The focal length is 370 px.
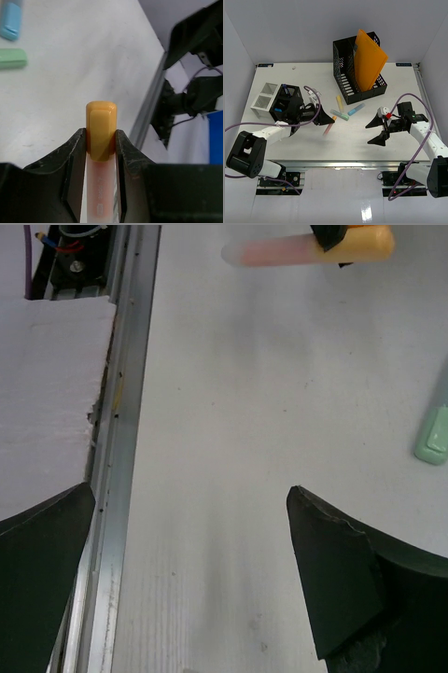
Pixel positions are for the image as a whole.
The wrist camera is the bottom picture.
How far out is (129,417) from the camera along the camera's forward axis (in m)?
0.351

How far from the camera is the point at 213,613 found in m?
0.259

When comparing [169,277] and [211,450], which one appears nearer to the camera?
[211,450]

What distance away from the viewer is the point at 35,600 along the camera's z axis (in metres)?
0.098

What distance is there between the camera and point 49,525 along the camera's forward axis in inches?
4.18

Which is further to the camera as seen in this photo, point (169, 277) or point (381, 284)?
point (169, 277)

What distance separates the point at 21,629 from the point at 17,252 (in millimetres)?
555

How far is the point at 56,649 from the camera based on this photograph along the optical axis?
9.88 inches

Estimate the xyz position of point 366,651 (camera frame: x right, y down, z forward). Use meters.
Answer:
(0.032, 0.045, 0.082)

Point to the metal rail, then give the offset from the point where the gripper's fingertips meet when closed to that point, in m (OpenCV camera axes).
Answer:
[122,430], offset (-0.083, -0.036, 0.197)

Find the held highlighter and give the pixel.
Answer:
(279, 251)

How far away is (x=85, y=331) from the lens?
39.8 cm

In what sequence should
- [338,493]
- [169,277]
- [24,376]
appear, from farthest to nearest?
[169,277] → [24,376] → [338,493]

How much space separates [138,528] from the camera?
0.960 feet

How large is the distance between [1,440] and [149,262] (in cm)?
29.0

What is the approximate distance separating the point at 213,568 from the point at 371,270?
1.152 feet

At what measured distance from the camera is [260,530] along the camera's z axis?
0.284 m

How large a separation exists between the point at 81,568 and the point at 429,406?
1.045ft

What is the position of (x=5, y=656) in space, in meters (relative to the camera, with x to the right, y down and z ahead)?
(-0.052, 0.049, 0.082)
